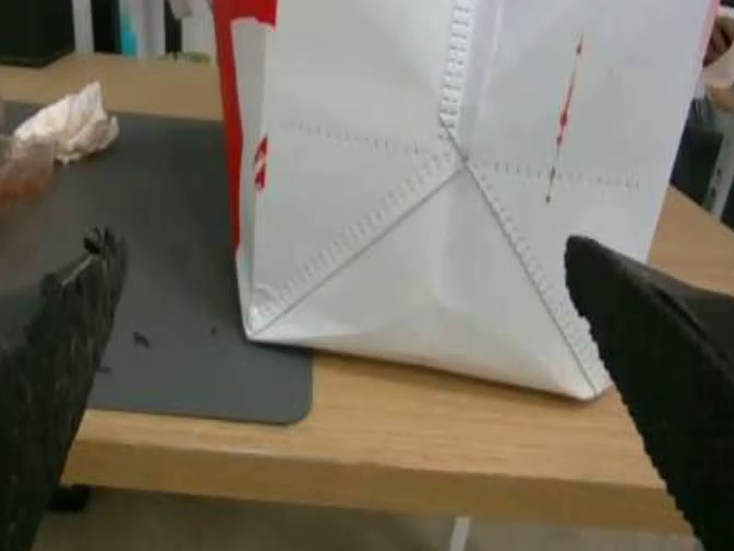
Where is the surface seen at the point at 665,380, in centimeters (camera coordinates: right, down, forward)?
(5.1, 1.4, 10.0)

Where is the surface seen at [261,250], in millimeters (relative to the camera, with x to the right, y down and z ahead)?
(-59, -10, 293)

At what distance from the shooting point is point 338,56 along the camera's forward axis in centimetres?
25.6

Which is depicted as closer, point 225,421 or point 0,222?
point 225,421

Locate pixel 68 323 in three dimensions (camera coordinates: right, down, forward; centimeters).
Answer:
(-5.6, 0.7, 9.5)

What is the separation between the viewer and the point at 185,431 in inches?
10.07

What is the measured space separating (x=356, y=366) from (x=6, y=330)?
0.776 feet

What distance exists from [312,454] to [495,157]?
0.451 feet

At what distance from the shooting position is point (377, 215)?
276 millimetres

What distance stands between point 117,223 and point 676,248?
47.6cm

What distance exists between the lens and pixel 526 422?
297 mm

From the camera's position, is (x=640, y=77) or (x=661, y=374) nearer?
(x=661, y=374)

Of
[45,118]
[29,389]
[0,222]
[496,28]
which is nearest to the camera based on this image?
[29,389]

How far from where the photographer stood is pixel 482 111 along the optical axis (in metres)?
0.257

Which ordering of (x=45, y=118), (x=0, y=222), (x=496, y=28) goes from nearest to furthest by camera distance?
(x=496, y=28) < (x=0, y=222) < (x=45, y=118)

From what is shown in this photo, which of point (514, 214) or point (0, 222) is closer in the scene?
point (514, 214)

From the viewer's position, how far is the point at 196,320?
324 mm

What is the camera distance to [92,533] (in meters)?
1.057

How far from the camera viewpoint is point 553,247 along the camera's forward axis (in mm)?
274

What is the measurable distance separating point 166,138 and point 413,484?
1.333 feet

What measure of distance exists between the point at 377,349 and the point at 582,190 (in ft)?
0.392

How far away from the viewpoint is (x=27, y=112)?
0.535 meters
